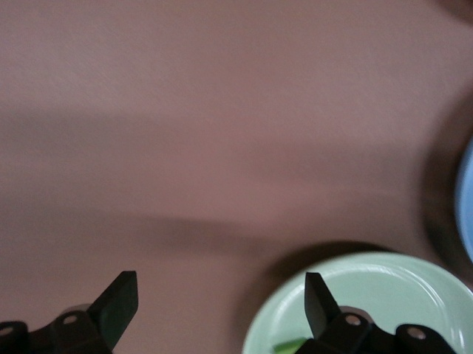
(1) Am I, at my fingertips, closer than 6.9 cm to the green plate at [401, 289]? Reply YES or NO.
Solution: NO
(2) How far is the blue plate at [462, 219] from the end of the gripper fingers?
Solution: I estimate 17.6 cm.
